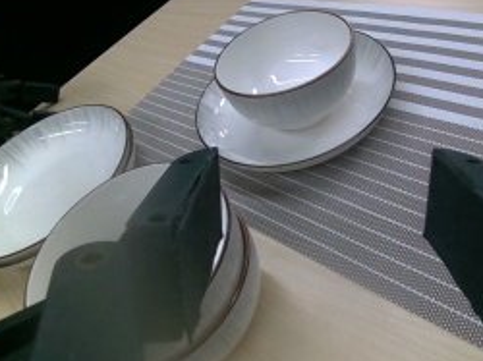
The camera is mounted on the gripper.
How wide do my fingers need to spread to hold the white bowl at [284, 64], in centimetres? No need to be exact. 11 cm
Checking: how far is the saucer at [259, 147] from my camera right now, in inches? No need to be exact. 14 in
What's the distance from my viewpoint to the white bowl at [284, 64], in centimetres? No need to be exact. 37 cm
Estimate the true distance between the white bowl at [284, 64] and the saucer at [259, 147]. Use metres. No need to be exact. 0.08 m
